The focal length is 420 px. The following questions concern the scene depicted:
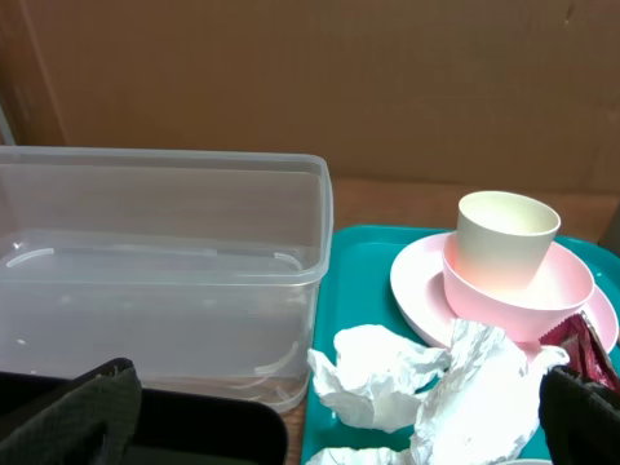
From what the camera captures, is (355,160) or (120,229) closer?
(120,229)

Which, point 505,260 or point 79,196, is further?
point 79,196

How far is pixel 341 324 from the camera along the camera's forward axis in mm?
343

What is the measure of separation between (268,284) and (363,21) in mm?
408

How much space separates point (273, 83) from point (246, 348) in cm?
39.1

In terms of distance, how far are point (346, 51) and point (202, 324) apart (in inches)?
15.97

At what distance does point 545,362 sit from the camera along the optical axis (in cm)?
24.1

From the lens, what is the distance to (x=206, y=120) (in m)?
0.606

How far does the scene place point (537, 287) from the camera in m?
0.338

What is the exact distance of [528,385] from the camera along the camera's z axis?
0.766 feet

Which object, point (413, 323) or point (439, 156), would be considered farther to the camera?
point (439, 156)

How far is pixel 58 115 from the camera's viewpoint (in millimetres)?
637

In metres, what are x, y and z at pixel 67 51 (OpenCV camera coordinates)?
(-0.324, -0.244, 0.586)

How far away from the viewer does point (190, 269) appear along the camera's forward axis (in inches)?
16.09

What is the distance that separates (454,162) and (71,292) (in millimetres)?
491

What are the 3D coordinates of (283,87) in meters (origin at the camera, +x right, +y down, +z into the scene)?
(-0.034, -0.194, 0.565)

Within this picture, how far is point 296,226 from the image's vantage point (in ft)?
1.345

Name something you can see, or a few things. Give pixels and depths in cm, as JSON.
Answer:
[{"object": "napkin", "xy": [444, 389], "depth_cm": 19.6}, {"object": "brown cardboard wall", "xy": [317, 78], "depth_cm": 55.2}, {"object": "pink bowl", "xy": [554, 287], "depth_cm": 33.6}, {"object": "small white cup", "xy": [508, 239], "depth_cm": 29.1}]
